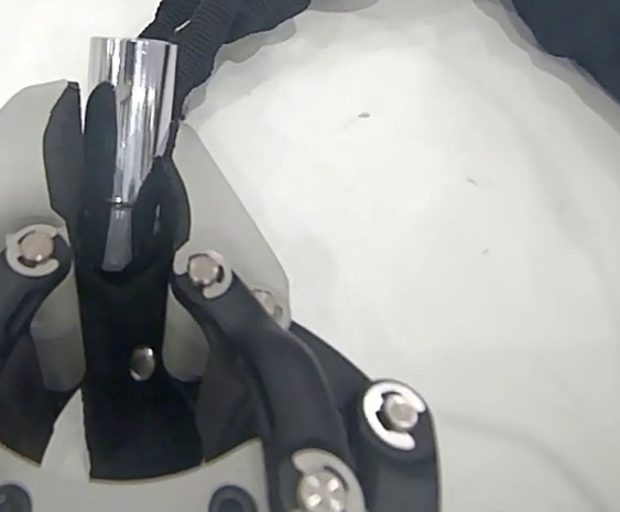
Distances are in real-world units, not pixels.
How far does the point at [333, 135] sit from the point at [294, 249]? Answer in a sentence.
distance from the point at [294, 249] to the point at [333, 135] is roughly 3.3 centimeters
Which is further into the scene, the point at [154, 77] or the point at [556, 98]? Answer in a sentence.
Checking the point at [154, 77] against the point at [556, 98], the farther from the camera turns out to be the point at [556, 98].
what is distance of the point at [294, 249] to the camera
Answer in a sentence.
The camera's distance to the point at [294, 249] comes out to 14.0 centimeters.
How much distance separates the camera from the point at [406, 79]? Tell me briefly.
The point at [406, 79] is at a depth of 15.5 centimeters.
